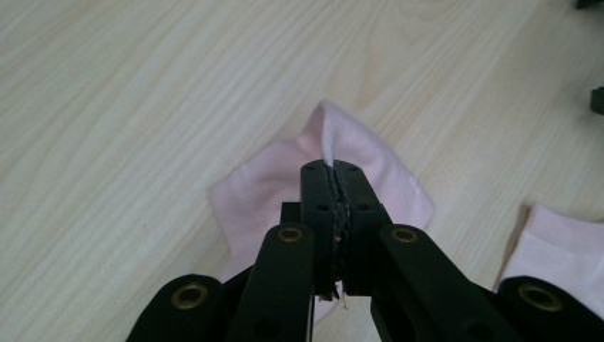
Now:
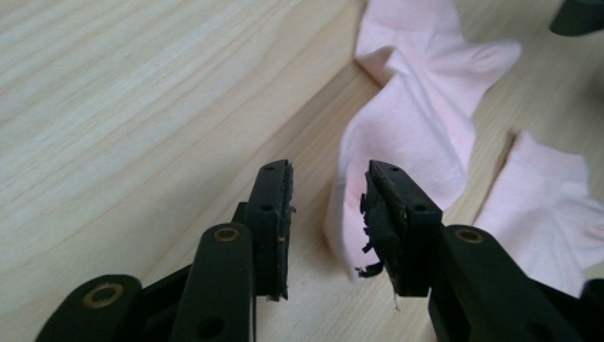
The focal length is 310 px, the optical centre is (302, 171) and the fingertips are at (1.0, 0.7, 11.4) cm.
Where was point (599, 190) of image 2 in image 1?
out of view
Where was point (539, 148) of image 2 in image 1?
[561, 222]
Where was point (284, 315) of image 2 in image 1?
out of view
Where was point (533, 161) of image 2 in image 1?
[554, 238]
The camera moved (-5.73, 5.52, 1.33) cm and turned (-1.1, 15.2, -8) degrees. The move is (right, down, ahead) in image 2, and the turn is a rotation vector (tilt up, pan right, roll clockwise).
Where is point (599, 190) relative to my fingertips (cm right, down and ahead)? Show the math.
Match in image 1: out of view, so can't triangulate
Depth by eye ≈ 21.6 cm
Right of the camera ≈ 20.9 cm
Down from the camera ≈ 1.3 cm
Offset = (right, down, depth) − fingertips = (20.9, 1.3, 21.6) − (1.0, 0.7, 11.4) = (19.9, 0.6, 10.2) cm
Is that point where the fingertips would close? no
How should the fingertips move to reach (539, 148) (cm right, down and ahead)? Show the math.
Match in image 1: (561, 222)
Lens distortion: small
Corrected for the turn = (561, 222) rotated by (1.1, -15.2, 8) degrees = (437, 233)
Disparity in x = 437 − 539 = -102 px
Pixels from centre = 437 − 302 = 135 px
Depth = (focal length × move right − pixels from centre × move ahead) ÷ disparity = (310 × (-5.73) − 135 × 1.33) ÷ (-102) = (-1776.3 − 179.55) ÷ (-102) = -1955.85 ÷ (-102) = 19.2 cm
Right of the camera = (x − centre x) × depth ÷ focal length = (539 − 302) × 19.2 ÷ 310 = 14.7 cm
Down from the camera = (y − centre y) × depth ÷ focal length = (148 − 171) × 19.2 ÷ 310 = -1.4 cm
Offset = (right, down, depth) − fingertips = (14.7, -1.4, 19.2) − (1.0, 0.7, 11.4) = (13.7, -2.1, 7.8) cm
Is that point where the fingertips would close? no
